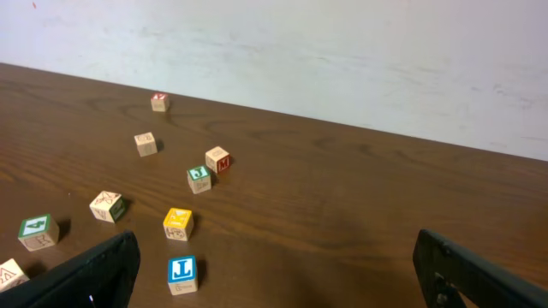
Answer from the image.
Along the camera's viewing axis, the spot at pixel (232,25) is 557 mm out.
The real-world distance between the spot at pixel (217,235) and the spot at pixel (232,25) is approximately 409 mm.
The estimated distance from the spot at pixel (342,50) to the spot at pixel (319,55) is 44 mm.
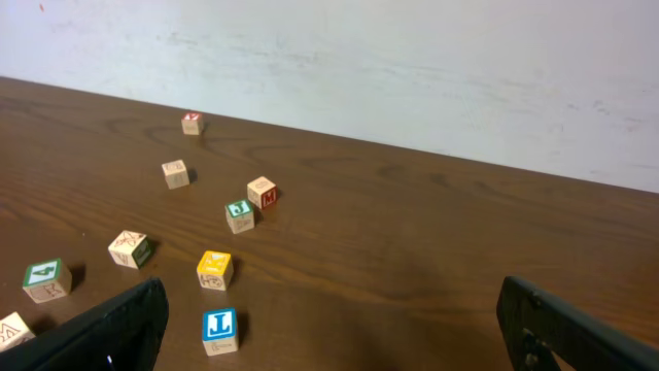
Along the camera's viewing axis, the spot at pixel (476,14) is 480 mm out.
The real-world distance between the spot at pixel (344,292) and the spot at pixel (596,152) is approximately 499 mm.
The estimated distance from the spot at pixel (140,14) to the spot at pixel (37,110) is 288 mm.
